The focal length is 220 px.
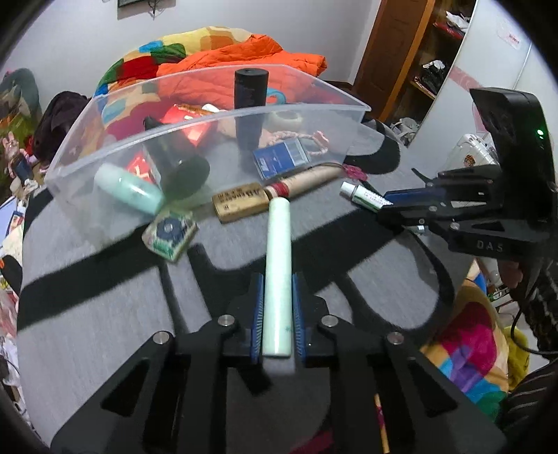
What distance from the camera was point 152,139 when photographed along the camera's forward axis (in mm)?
97

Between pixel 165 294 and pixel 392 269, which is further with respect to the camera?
pixel 392 269

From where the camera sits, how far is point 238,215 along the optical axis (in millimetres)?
155

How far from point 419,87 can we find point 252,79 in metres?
1.53

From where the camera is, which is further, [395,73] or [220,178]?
[395,73]

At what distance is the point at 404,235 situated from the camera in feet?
0.56

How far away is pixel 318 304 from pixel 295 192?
4.03 inches

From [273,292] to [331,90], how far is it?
0.676 ft

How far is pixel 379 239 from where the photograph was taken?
6.41 inches

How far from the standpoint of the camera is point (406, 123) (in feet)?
4.20

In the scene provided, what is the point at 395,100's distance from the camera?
44.00 inches

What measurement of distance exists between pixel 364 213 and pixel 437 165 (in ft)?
4.37

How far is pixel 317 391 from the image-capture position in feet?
0.30

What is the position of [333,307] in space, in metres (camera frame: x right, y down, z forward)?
(0.034, 0.051, 0.125)

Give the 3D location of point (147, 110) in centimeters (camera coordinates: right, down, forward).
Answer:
(-15.9, -13.8, 19.4)

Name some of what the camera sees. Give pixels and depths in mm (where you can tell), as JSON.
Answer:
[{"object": "pale green cylindrical tube", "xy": [278, 276], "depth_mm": 120}, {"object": "clear plastic storage bin", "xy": [195, 122]}, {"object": "small white ointment tube", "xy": [363, 197], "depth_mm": 175}]

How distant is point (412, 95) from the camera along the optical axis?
43.97 inches
